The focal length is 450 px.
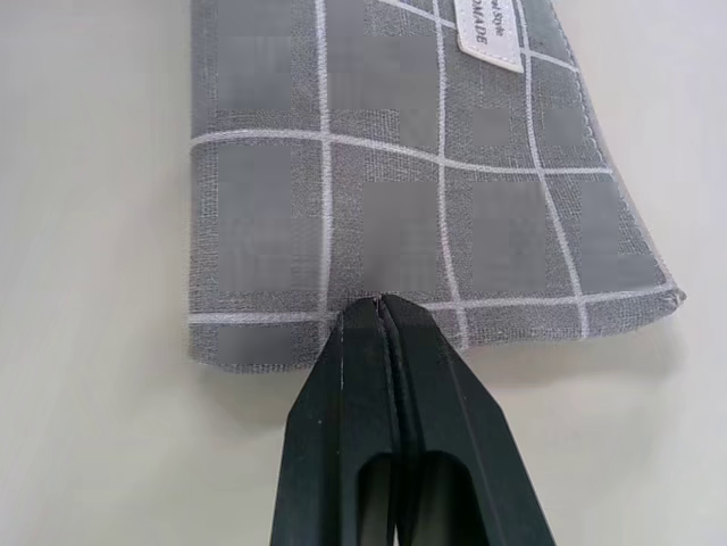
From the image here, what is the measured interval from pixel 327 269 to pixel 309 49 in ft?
0.165

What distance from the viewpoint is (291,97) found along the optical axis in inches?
3.85

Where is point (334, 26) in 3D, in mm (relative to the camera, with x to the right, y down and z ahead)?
(-5, -57, 104)

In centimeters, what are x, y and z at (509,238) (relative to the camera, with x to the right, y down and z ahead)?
(4.0, -0.9, 11.9)

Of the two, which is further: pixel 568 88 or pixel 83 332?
pixel 568 88

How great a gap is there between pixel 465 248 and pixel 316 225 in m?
0.040

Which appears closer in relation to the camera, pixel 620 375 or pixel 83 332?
pixel 83 332

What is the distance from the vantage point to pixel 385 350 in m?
0.072

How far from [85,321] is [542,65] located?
142 mm

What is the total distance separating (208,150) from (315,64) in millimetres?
32

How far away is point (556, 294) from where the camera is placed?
118 millimetres

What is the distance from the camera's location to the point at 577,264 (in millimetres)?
122

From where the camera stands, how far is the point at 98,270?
9.6 centimetres

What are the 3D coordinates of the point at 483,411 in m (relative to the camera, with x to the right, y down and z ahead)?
(0.018, 0.020, 0.063)

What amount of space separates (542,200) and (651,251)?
0.126ft

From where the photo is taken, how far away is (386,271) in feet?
0.335

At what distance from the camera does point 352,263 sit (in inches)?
3.89

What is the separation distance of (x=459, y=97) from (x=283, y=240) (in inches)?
2.52

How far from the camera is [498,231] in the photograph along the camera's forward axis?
0.389 feet

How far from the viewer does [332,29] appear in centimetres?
10.4

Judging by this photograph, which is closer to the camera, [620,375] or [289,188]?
[289,188]
